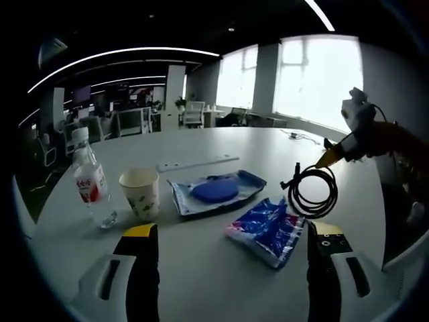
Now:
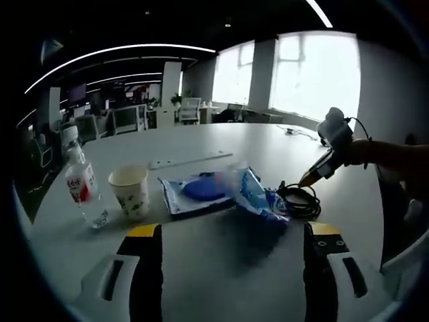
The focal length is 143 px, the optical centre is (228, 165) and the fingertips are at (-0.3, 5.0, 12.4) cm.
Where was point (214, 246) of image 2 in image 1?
[222, 247]
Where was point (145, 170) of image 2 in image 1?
[155, 173]
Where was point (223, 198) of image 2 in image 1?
[231, 201]
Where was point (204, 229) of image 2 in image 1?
[212, 230]
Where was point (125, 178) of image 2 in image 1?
[136, 179]
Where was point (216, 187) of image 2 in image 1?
[224, 190]
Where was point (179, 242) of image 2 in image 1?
[187, 243]
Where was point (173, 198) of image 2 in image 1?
[183, 200]
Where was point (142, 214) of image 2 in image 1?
[152, 215]
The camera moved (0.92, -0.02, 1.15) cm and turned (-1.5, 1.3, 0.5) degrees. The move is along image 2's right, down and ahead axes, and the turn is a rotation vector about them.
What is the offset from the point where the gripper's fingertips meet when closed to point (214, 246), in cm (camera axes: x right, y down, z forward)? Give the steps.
Match in image 1: (222, 247)
Lens distortion: too large to triangulate
Depth ≈ 18.5 cm
Right of the camera ≈ -2.0 cm
Down from the camera ≈ 11.9 cm
From the fingertips = (right, down, depth) - fingertips = (-2.0, 11.9, 18.5) - (-0.3, 5.0, 12.4) = (-1.7, 6.9, 6.1) cm
Would the fingertips close on that exact spot? no
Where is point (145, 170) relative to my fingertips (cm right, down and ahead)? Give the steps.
Match in image 1: (155, 173)
Lens distortion: too large to triangulate
Depth ≈ 20.6 cm
Right of the camera ≈ -13.7 cm
Down from the camera ≈ 0.8 cm
From the fingertips = (right, down, depth) - fingertips = (-13.7, 0.8, 20.6) - (-0.3, 5.0, 12.4) = (-13.4, -4.2, 8.2) cm
Would the fingertips close on that exact spot? no
